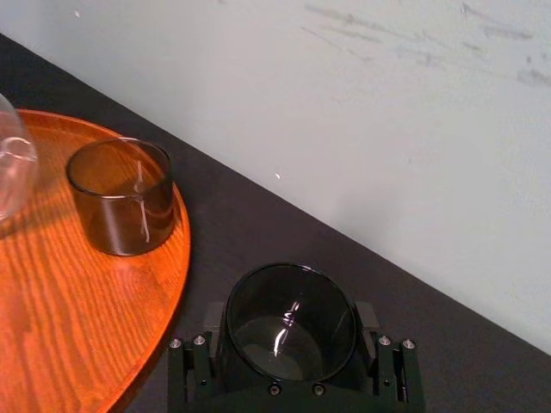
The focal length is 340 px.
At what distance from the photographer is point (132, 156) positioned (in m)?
0.255

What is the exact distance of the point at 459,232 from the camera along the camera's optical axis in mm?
259

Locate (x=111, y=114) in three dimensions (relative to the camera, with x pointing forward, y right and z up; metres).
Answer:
(0.403, -0.198, 0.116)

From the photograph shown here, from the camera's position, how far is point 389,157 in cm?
26.1

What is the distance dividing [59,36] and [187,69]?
0.746 feet

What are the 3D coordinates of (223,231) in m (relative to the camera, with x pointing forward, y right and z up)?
(0.293, -0.047, -0.017)

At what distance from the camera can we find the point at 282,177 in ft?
1.083

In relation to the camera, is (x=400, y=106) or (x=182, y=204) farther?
(x=182, y=204)

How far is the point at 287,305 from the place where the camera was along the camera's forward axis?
0.668 feet

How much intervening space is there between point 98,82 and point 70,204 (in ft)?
0.746

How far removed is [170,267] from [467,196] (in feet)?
0.727

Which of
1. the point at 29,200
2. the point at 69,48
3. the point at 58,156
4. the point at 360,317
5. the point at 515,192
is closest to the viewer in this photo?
the point at 360,317

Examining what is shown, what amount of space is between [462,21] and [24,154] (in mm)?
264

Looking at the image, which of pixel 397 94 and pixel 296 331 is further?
pixel 397 94

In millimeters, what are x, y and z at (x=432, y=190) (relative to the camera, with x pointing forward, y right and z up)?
(255, 117, 16)

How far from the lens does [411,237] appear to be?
0.284 meters

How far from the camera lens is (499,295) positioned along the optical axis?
0.874 ft

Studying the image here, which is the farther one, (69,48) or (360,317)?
(69,48)

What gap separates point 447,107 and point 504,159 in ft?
0.165

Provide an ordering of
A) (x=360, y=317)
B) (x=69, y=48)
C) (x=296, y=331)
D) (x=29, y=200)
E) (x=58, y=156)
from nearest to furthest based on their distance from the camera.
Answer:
(x=360, y=317) < (x=296, y=331) < (x=29, y=200) < (x=58, y=156) < (x=69, y=48)

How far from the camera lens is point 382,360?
0.147 m

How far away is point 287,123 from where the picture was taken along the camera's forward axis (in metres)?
0.298

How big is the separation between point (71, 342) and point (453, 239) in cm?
27.4
